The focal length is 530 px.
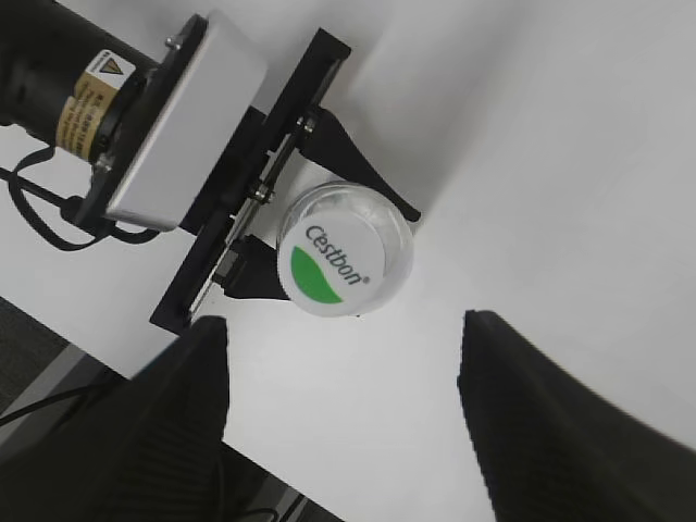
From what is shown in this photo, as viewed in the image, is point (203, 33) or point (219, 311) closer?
point (203, 33)

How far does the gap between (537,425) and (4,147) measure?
1.158ft

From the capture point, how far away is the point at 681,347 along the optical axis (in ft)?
1.00

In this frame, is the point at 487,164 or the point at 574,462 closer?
the point at 574,462

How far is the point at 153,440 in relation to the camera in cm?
7.9

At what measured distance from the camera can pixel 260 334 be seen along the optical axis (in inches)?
13.02

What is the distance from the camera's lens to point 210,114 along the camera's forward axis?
0.507 feet

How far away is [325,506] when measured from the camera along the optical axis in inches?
13.46

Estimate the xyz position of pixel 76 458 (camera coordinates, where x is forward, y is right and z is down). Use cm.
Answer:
(6.9, -3.5, 2.8)

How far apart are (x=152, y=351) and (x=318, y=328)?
0.11 meters

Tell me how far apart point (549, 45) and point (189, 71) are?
0.22 meters

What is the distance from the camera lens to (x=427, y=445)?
32.9 cm

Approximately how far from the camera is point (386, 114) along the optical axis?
30.4 cm

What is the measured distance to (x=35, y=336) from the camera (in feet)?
3.92

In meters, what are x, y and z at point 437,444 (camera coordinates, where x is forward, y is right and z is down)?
(0.328, 0.053, 0.124)

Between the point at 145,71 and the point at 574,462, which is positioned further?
the point at 145,71

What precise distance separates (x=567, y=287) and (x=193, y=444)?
0.26 metres

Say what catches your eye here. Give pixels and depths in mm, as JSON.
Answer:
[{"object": "cap", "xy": [339, 264], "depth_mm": 143}]
